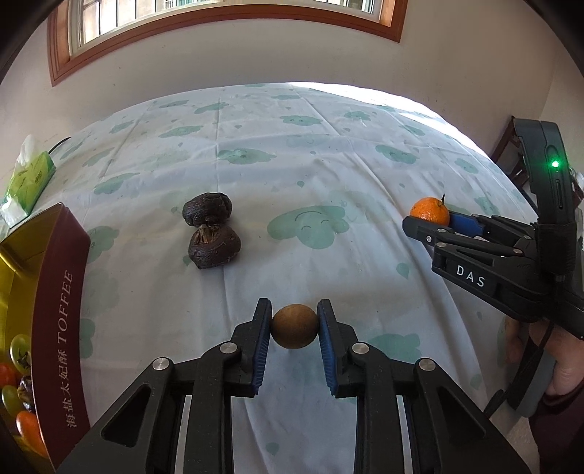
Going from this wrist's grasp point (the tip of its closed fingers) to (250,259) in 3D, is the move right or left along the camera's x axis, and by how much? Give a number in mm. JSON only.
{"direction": "left", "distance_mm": 30}

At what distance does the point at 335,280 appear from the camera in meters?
0.154

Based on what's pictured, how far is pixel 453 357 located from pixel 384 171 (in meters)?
0.211

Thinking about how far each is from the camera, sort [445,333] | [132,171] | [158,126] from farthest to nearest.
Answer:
[158,126]
[132,171]
[445,333]

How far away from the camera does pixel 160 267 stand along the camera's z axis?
5.79 inches

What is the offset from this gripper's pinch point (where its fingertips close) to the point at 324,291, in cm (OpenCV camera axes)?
(2.1, -0.5, 1.8)

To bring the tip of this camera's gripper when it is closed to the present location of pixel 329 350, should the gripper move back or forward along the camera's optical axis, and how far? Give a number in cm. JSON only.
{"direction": "back", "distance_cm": 5.3}

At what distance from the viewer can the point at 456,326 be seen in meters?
0.135

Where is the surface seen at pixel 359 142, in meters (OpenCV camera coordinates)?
(0.093, -0.147, 0.281)

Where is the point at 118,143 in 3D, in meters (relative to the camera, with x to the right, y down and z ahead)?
(-0.295, -0.174, 0.262)

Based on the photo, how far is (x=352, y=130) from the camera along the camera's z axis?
1.002 feet

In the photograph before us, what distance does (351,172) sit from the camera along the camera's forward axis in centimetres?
23.3

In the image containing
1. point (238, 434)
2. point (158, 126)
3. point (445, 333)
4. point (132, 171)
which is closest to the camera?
point (238, 434)

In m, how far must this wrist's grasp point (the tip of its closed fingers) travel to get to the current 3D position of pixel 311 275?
0.032

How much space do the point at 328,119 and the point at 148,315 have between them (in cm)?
36.1

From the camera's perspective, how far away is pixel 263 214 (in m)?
0.185

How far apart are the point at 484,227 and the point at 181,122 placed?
1.402 feet

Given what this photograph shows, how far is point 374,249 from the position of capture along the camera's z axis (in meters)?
0.173

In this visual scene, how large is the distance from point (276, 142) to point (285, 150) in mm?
23

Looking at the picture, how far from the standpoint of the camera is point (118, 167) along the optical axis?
0.221 m

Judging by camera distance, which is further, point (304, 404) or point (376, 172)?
point (376, 172)

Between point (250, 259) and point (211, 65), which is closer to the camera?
point (250, 259)

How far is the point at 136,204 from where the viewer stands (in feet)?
0.600

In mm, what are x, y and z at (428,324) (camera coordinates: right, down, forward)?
(99, 57, 137)

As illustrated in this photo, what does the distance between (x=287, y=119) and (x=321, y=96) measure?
0.175 metres

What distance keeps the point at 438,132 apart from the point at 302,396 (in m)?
0.560

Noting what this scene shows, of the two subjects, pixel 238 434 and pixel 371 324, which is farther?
pixel 371 324
